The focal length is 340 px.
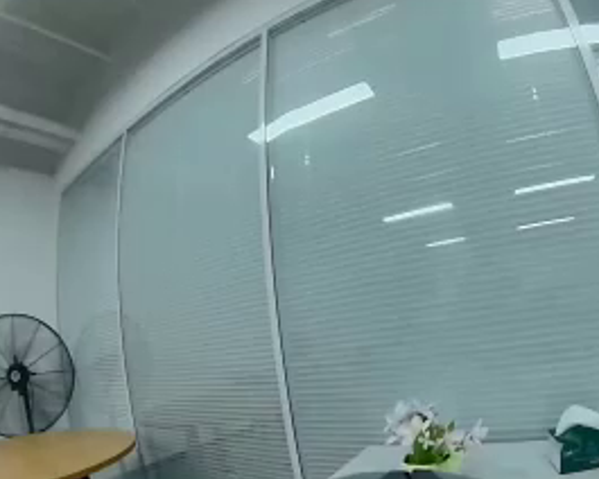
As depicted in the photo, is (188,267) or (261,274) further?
(188,267)

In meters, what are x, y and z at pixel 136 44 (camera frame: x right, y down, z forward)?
(-1.115, -1.275, 2.203)

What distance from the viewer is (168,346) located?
1.44m

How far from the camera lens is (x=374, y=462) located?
0.71 metres

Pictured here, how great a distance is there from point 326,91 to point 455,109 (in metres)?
0.45

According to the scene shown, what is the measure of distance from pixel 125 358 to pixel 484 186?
5.761ft

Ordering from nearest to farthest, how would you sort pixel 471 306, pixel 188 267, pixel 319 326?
pixel 471 306, pixel 319 326, pixel 188 267

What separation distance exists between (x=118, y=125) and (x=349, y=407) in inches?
80.39

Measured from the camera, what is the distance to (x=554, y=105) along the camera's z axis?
705mm

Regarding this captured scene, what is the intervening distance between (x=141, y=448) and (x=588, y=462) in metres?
1.89

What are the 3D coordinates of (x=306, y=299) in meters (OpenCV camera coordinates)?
(0.017, 0.180, 1.047)

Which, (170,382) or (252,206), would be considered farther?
(170,382)

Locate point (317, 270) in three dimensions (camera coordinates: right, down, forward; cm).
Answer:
(5.2, 9.0, 104.0)

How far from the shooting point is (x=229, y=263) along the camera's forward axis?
1.27m

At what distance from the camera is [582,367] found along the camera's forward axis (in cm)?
55.7

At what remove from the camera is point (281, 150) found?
1.22 m

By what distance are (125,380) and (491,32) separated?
2.08 m

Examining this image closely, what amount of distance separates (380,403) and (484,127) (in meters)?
0.81

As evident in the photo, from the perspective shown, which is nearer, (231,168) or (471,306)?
(471,306)

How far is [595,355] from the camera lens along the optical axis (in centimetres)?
54.3

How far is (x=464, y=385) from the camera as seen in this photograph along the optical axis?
28.38 inches

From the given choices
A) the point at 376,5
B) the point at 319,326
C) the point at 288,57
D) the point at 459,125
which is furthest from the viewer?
the point at 288,57

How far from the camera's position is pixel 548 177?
2.258ft
